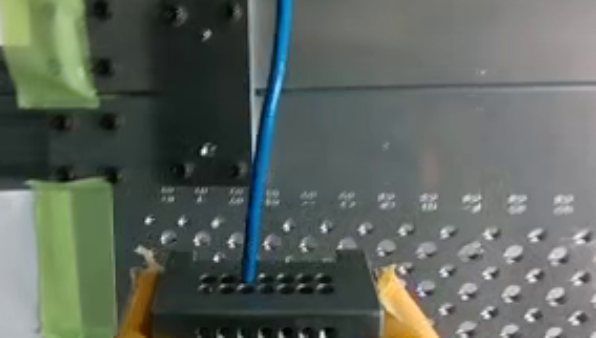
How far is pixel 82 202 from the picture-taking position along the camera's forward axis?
356mm

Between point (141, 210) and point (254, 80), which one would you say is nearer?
point (254, 80)

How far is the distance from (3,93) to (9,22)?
44mm

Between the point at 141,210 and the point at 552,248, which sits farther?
the point at 141,210

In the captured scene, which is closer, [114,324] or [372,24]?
[372,24]

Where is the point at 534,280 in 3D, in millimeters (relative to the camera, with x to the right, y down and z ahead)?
(114, 54, 313)

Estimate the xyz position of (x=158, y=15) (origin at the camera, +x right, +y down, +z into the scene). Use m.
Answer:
(-0.073, -0.080, 0.333)

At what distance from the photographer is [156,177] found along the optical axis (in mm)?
344

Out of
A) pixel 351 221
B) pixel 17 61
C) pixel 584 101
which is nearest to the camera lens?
pixel 584 101

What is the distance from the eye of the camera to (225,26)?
0.324m

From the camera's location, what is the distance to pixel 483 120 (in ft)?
1.012

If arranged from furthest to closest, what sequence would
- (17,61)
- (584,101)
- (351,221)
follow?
(17,61) > (351,221) > (584,101)

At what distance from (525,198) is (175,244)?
0.182 metres

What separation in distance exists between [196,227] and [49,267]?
9.8 cm

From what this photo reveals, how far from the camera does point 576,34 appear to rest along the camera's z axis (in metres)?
0.297

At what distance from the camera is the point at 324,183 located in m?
0.327

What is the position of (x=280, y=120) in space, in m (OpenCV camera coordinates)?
(-0.009, -0.025, 0.328)

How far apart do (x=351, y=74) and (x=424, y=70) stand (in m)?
0.035

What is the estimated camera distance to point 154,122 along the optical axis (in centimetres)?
34.1

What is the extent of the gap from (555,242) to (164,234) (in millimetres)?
200

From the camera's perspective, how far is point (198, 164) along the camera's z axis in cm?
33.5

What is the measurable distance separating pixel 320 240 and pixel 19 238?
18.2 centimetres

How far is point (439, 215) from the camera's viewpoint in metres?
0.317
